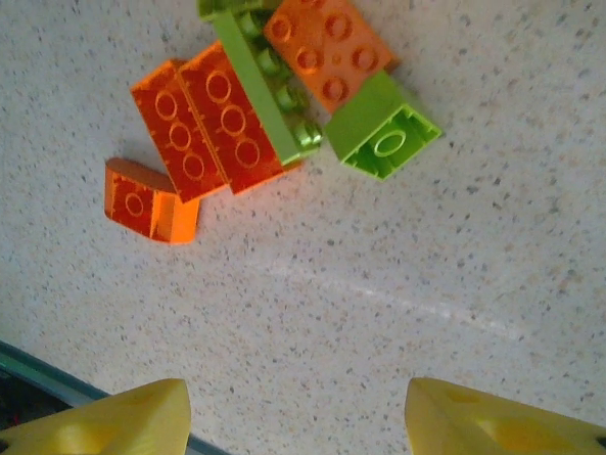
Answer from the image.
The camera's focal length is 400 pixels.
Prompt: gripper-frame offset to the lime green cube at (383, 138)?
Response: 3.3 centimetres right, 4.3 centimetres up and 8.7 centimetres forward.

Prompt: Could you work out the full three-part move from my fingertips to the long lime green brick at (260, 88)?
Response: Estimate: 1.4 centimetres left, 5.9 centimetres up and 10.4 centimetres forward.

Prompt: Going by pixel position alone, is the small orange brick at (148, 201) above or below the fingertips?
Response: The small orange brick at (148, 201) appears above the fingertips in the photo.

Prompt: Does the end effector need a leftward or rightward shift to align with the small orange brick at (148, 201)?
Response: Pretty sure it's left.

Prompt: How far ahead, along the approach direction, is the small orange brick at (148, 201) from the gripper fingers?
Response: 14.1 centimetres.

